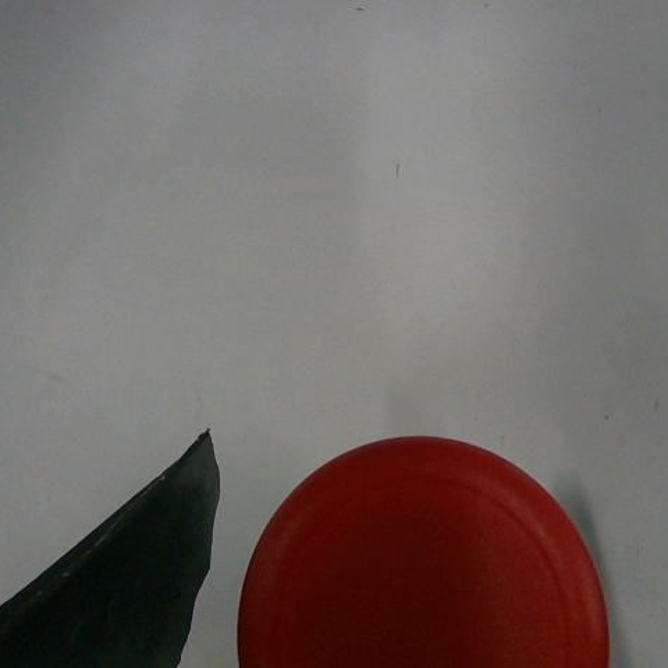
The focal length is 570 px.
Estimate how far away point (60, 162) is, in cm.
17.0
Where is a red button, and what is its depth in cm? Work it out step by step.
Position in the image: (419, 553)
Edge pixels: (255, 552), (586, 552)
Apparent span = 586 - 255 = 331 px
Physical span ≈ 4.0 cm
Depth = focal length * physical span / apparent span = 570 * 4.0 / 331 = 6.9 cm
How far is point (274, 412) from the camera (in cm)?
13.9
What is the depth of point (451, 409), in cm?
13.6
